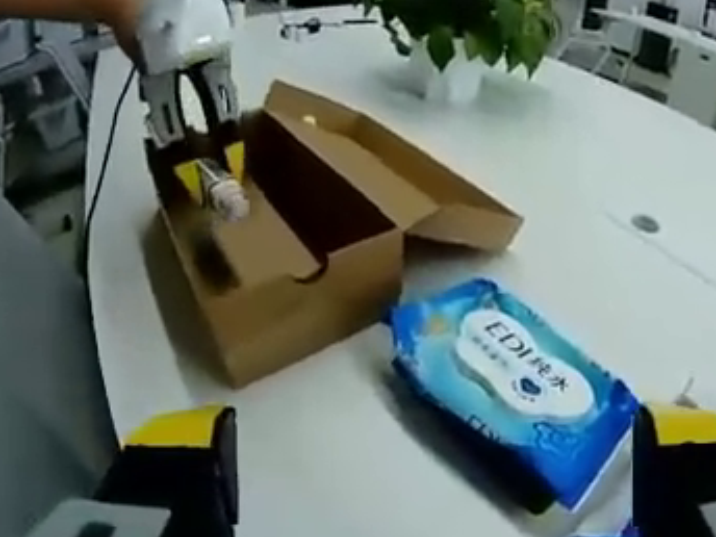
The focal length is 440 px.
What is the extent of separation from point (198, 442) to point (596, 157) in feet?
2.251

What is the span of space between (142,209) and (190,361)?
0.846ft

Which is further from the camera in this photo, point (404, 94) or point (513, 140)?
point (404, 94)

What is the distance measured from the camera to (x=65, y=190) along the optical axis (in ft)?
6.435

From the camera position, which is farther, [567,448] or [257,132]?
[257,132]

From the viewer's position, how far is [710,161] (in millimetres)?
605

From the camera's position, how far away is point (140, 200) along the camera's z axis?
0.519 m

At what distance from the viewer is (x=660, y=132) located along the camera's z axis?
694 mm

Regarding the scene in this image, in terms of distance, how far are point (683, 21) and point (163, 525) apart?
6.012 metres

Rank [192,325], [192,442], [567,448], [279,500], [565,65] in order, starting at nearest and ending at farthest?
[192,442] → [567,448] → [279,500] → [192,325] → [565,65]

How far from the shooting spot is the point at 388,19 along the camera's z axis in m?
0.653

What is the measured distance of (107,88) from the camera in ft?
3.004

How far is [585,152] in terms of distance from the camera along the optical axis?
60.9cm

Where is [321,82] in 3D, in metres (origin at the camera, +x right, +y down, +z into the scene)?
(-0.084, -0.377, 0.842)

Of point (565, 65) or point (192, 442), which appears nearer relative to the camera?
point (192, 442)

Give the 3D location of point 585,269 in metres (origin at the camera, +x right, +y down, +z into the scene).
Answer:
(0.232, 0.005, 0.408)

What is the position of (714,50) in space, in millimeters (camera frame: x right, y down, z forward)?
(2328, -1414, 1916)

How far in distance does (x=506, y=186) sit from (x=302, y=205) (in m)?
0.261

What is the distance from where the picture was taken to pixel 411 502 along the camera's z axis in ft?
0.832

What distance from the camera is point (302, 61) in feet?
3.192

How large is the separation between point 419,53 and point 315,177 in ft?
1.448

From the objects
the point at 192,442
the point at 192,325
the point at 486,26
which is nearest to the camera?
the point at 192,442

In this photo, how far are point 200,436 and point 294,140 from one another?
386 millimetres
